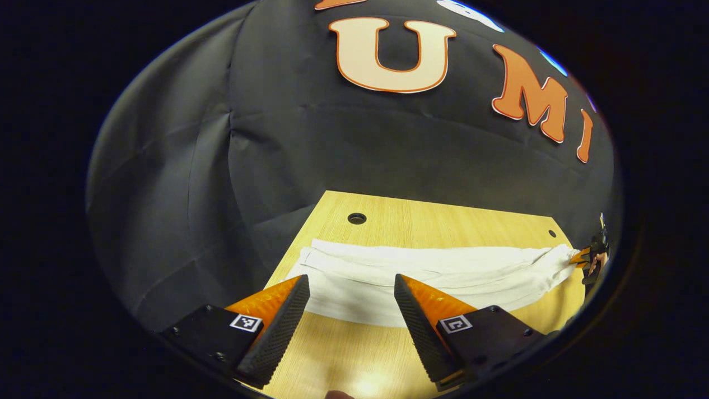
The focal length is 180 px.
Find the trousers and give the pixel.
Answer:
(354, 302)

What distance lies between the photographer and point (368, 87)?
0.272 meters

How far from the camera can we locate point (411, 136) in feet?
1.091

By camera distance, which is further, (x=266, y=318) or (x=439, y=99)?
(x=439, y=99)

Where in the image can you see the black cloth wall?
[218, 165]

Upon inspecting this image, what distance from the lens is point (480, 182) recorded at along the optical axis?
365 millimetres

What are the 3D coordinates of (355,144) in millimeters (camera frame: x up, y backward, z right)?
(136, -373, 2)

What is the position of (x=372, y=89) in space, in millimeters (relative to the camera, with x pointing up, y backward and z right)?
(233, -274, 35)

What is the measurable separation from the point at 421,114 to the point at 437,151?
0.099m

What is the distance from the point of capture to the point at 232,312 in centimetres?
6.3

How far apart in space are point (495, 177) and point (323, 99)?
447 millimetres

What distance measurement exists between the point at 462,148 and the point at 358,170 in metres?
0.249

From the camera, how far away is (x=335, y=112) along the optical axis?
1.068ft

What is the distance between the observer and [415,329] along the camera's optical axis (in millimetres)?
76

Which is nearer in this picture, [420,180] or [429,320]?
[429,320]

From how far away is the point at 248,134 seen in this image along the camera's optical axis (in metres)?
0.384

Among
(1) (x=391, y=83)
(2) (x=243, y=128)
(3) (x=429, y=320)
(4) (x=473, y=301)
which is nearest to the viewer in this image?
(3) (x=429, y=320)

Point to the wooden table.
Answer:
(442, 221)

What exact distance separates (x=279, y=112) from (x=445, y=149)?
376 millimetres

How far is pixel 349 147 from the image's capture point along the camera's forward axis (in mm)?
382
